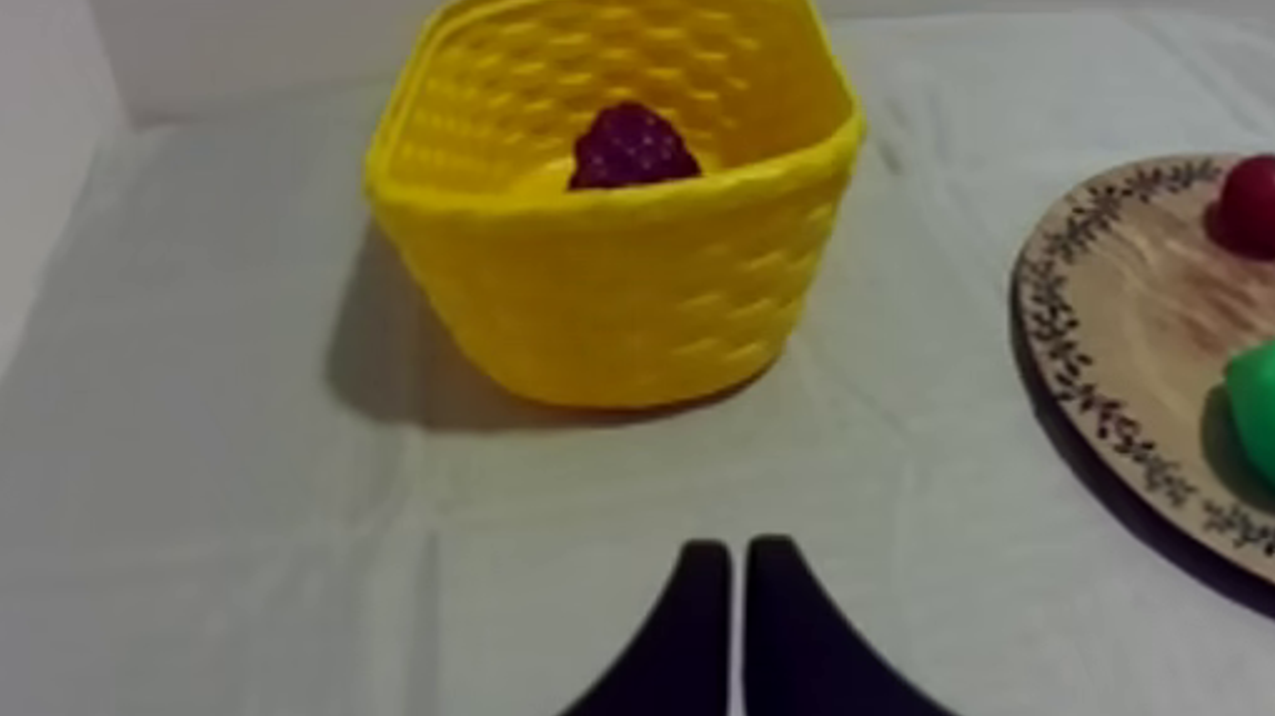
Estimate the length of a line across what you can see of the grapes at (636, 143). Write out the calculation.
Actual size: about 5.3 cm
Opposite edges: (575, 150), (682, 138)
Size in pixels = sqrt((682 - 575)^2 + (150 - 138)^2) = 108 px
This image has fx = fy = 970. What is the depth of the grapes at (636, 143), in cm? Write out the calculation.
Depth = focal length * actual size / size in pixels = 970 * 5.3 / 108 = 47.6 cm
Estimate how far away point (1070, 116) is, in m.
0.583
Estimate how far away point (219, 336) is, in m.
0.453
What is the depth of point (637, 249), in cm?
32.8
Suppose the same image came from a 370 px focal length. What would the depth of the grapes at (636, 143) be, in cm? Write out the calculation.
Depth = focal length * actual size / size in pixels = 370 * 5.3 / 108 = 18.2 cm
